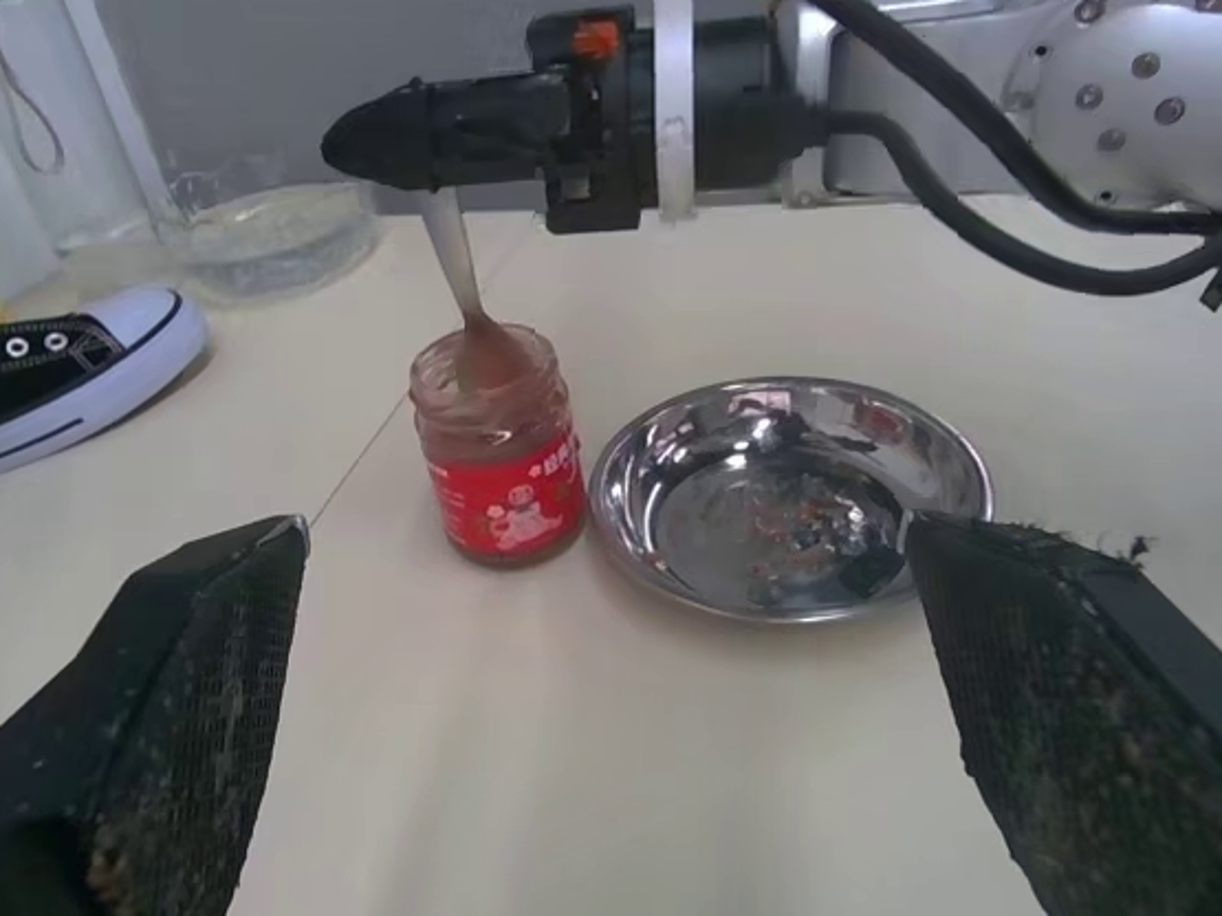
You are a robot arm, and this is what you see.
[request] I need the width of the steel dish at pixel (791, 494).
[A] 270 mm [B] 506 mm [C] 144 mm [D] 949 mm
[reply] C
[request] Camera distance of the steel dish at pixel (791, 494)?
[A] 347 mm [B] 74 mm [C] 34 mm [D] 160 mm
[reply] A
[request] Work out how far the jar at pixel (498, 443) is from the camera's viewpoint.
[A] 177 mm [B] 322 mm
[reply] B
